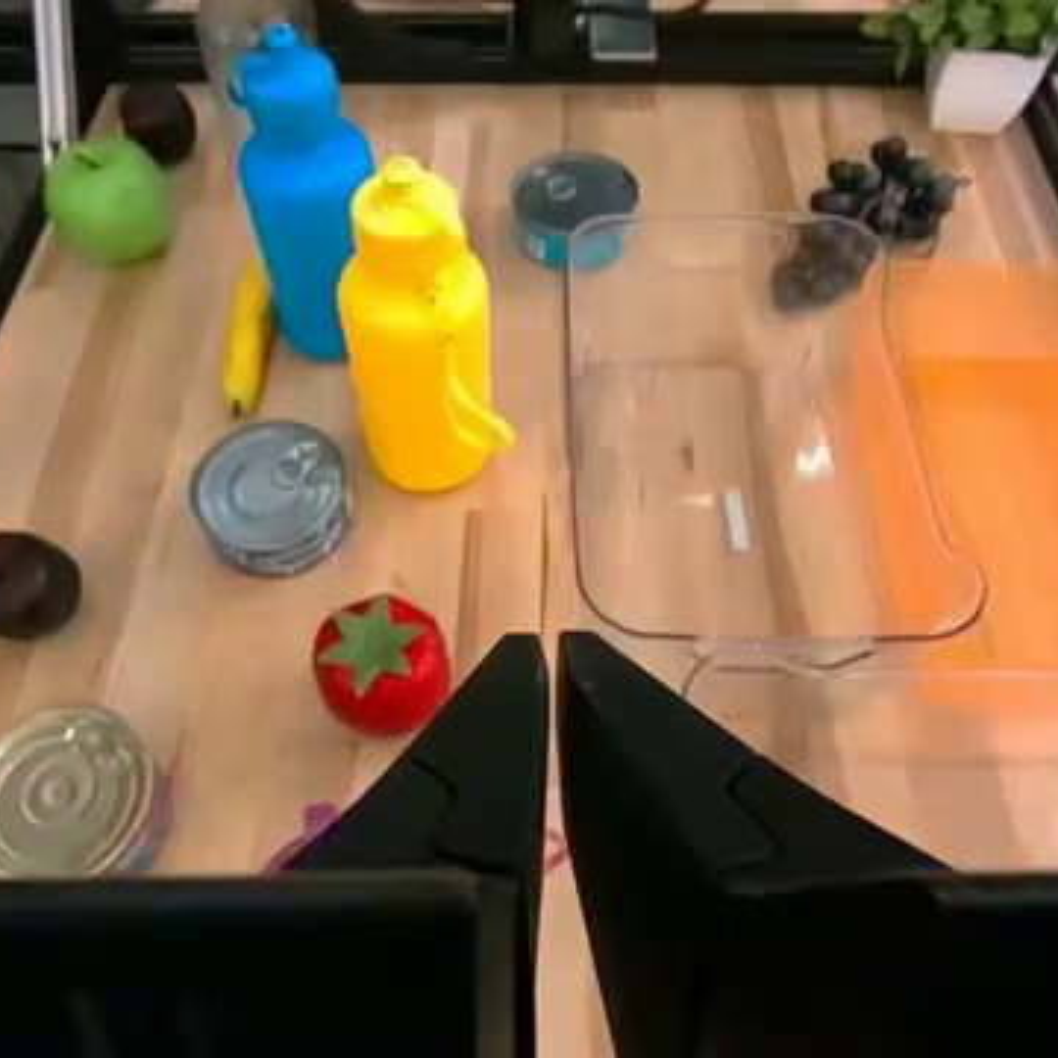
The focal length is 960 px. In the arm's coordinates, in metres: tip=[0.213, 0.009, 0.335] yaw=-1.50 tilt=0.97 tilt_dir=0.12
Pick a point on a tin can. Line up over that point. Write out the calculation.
Tin can: pixel (60, 812)
Spot straight below the gripper: (564, 1043)
Error right in the image ≈ -0.214 m
Error up in the image ≈ 0.084 m
Image right, in the arm's axes = (cos(yaw), sin(yaw)) = (cos(-1.50), sin(-1.50)) = (0.071, -0.997)
Image up, in the arm's axes = (-sin(yaw), cos(yaw)) = (0.997, 0.071)
Move = error right × image right + error up × image up = -0.214 × (0.071, -0.997) + 0.084 × (0.997, 0.071) = (0.069, 0.219) m
Goal = tip + move = (0.213, 0.009) + (0.069, 0.219) = (0.282, 0.228) m
Length of the move = √(0.069² + 0.219²) = 0.230 m
Lined up to begin with (within 0.02 m)? 0.230 ≥ 0.02, so no
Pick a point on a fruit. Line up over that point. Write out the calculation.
Fruit: pixel (380, 650)
Spot straight below the gripper: (564, 1043)
Error right in the image ≈ -0.075 m
Error up in the image ≈ 0.150 m
Image right, in the arm's axes = (cos(yaw), sin(yaw)) = (cos(-1.50), sin(-1.50)) = (0.071, -0.997)
Image up, in the arm's axes = (-sin(yaw), cos(yaw)) = (0.997, 0.071)
Move = error right × image right + error up × image up = -0.075 × (0.071, -0.997) + 0.150 × (0.997, 0.071) = (0.144, 0.085) m
Goal = tip + move = (0.213, 0.009) + (0.144, 0.085) = (0.357, 0.094) m
Length of the move = √(0.144² + 0.085²) = 0.167 m
Lined up to begin with (within 0.02 m)? 0.167 ≥ 0.02, so no
